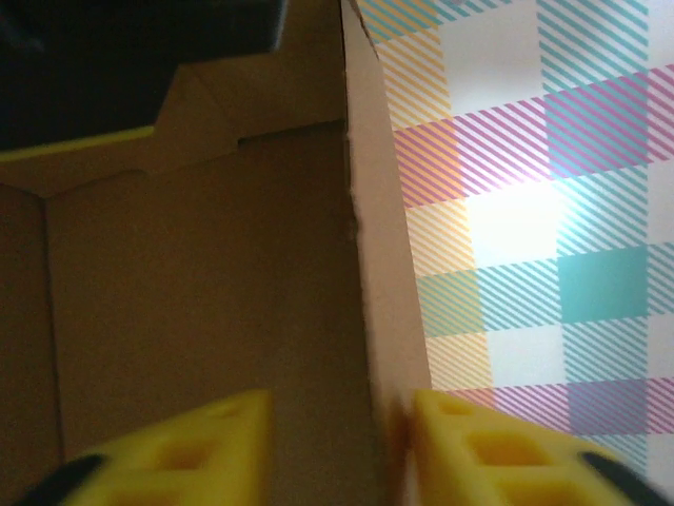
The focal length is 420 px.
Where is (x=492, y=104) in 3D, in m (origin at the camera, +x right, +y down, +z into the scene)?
(0.162, -0.151, 0.416)

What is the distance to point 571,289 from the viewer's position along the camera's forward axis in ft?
1.551

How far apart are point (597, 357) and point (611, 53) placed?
1.117 feet

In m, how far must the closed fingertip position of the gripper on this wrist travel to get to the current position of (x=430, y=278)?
0.427

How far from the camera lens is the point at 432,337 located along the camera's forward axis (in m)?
0.534

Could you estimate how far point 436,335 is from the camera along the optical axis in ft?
1.748

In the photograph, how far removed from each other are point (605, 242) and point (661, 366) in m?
0.178

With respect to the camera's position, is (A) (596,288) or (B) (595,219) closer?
(B) (595,219)

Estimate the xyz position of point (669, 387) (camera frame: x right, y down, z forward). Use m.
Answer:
(0.406, 0.160, 0.494)

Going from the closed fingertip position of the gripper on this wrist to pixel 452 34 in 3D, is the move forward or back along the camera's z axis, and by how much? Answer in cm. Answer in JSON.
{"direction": "forward", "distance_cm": 30.6}

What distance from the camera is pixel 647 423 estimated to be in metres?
0.520

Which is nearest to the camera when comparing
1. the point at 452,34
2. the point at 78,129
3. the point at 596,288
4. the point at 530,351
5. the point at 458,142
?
the point at 78,129

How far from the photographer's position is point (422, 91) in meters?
0.424

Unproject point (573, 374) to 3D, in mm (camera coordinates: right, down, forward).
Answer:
(303, 151, 515)

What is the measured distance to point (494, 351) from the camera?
525 millimetres

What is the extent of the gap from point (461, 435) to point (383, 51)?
422 mm

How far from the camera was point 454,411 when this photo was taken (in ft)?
0.260

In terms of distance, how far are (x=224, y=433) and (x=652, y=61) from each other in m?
0.481

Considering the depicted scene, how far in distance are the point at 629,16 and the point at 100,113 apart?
459 mm

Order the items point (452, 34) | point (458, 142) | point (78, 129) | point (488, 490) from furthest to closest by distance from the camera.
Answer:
point (458, 142), point (452, 34), point (78, 129), point (488, 490)

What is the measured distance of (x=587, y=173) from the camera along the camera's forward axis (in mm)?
422

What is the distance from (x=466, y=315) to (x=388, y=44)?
32.3 centimetres

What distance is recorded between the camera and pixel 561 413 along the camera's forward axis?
0.541m

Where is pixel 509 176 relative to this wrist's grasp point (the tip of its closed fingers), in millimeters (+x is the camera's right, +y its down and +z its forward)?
(187, -118, 346)

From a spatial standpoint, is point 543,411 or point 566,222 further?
point 543,411

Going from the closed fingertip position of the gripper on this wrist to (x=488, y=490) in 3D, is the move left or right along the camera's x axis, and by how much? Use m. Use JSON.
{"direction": "right", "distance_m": 0.019}

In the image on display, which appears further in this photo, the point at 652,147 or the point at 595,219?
the point at 595,219
